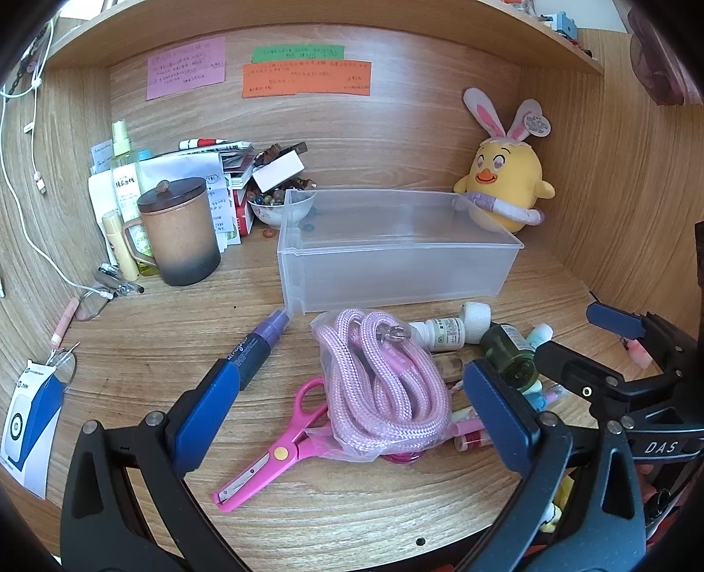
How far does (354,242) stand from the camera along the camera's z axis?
15.04 inches

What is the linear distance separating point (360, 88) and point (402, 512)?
526 mm

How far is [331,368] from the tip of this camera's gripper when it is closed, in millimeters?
40

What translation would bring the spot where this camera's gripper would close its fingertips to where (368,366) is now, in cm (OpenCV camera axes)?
(1.1, 1.9, 3.9)

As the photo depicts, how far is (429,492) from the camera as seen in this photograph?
0.134 m

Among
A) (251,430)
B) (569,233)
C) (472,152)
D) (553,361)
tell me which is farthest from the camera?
(472,152)

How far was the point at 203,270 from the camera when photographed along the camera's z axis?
29.3 cm

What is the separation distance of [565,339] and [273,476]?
0.324 metres

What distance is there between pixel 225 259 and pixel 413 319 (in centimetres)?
25.6

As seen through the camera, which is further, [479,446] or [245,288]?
[245,288]

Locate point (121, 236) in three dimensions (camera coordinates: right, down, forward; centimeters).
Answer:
(-29.0, -6.0, 24.4)

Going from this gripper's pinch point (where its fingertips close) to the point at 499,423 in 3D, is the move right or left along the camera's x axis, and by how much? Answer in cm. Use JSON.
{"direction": "right", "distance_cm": 4.9}

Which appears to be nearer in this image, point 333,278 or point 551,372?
point 551,372

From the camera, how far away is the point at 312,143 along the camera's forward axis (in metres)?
0.409

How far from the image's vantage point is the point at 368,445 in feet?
0.418

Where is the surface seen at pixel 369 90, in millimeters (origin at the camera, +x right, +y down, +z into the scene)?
(29, -323, 368)

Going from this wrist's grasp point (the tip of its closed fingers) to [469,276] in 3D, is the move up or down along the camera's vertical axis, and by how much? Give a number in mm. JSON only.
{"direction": "up", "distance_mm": 44}

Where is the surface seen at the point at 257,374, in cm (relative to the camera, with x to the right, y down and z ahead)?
(-7.8, 7.5, 20.6)

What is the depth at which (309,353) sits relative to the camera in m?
0.229

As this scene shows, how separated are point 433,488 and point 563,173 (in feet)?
1.638

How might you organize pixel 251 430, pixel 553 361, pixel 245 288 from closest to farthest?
pixel 553 361, pixel 251 430, pixel 245 288

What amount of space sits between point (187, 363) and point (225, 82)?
16.16 inches

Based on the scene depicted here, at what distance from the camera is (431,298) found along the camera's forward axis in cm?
28.5

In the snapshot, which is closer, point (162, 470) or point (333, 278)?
point (162, 470)

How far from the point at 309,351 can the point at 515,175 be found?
0.400m

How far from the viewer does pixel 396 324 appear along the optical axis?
21.7 cm

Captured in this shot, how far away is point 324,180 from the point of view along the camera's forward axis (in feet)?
1.482
